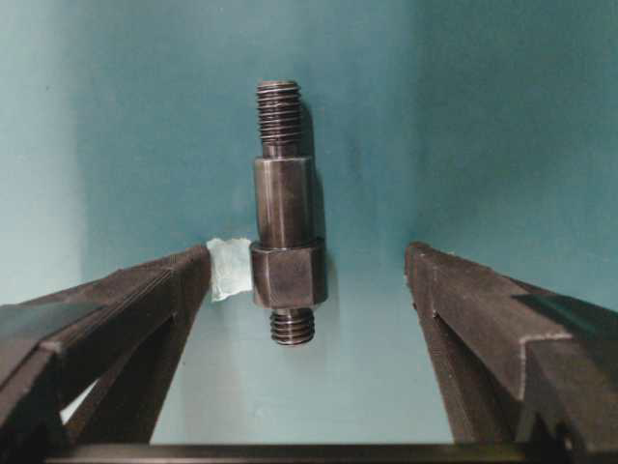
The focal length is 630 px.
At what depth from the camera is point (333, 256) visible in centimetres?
17.3

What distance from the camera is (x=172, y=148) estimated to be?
162 millimetres

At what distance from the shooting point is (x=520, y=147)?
0.169 meters

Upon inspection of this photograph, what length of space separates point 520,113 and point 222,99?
7.9 cm

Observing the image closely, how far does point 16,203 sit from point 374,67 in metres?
0.098

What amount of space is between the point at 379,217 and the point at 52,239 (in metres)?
0.087

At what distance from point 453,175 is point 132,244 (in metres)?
0.088

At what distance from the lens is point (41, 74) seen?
15.4cm

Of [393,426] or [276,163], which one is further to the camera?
[393,426]

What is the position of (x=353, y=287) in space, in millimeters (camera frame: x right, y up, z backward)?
(14, -13, -176)

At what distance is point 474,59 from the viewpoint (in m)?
0.162

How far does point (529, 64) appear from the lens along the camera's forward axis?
0.163 metres

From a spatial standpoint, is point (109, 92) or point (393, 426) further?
point (393, 426)

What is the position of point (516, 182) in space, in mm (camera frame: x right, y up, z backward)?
(58, 16, -171)

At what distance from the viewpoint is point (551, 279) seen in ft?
0.591

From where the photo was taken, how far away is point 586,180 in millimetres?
173

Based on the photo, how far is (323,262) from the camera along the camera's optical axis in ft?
0.539

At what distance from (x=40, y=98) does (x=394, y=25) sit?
9.0 cm

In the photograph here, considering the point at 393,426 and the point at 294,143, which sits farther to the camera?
the point at 393,426

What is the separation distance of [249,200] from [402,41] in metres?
0.057

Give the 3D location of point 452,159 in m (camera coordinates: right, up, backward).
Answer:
(0.039, 0.022, -0.168)
